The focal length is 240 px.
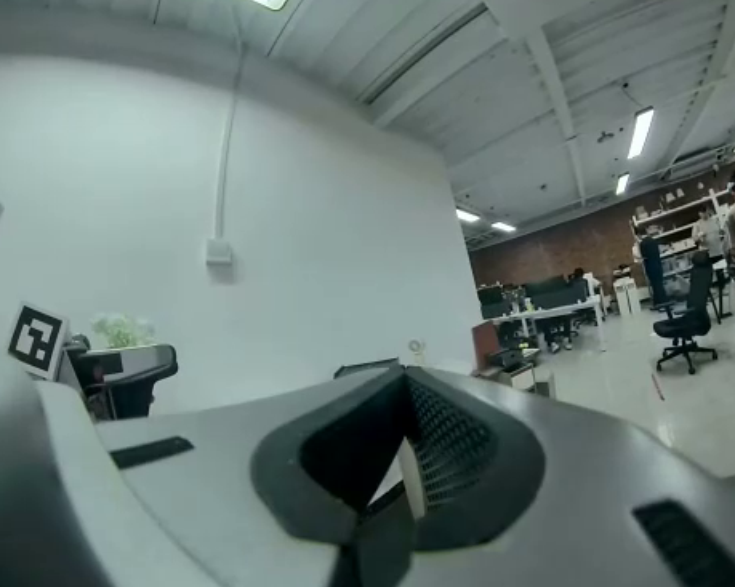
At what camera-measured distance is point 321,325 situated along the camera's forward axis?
1.11 metres

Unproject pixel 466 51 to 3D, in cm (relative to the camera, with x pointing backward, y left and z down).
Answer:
(-93.2, -54.9, -143.7)

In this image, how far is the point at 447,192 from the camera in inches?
83.17

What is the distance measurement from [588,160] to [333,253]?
402.1 cm

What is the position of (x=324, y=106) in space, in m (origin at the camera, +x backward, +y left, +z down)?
(-1.312, 0.327, -1.207)

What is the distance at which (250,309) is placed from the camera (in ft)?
3.06

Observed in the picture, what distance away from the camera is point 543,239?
13.484ft

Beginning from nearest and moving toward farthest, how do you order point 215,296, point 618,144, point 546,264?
point 215,296, point 618,144, point 546,264

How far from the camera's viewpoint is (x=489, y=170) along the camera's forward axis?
2.74 meters

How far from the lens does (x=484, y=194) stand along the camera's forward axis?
3.43 meters

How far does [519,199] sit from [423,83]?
351.1 centimetres

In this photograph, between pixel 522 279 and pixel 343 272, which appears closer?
pixel 343 272

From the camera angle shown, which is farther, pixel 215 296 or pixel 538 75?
pixel 538 75

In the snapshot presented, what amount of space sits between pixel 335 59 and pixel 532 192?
12.840 feet

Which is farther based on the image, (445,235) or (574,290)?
(574,290)

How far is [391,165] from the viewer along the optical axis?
164.6 centimetres

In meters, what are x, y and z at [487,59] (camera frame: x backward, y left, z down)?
(-1.114, -0.819, -1.676)

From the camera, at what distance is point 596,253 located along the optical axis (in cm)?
357.7

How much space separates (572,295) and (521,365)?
2179mm

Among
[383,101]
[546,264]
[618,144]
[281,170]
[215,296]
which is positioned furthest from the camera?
[546,264]

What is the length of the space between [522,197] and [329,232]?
13.449 feet

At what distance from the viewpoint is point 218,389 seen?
32.03 inches

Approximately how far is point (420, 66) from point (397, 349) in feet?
6.12
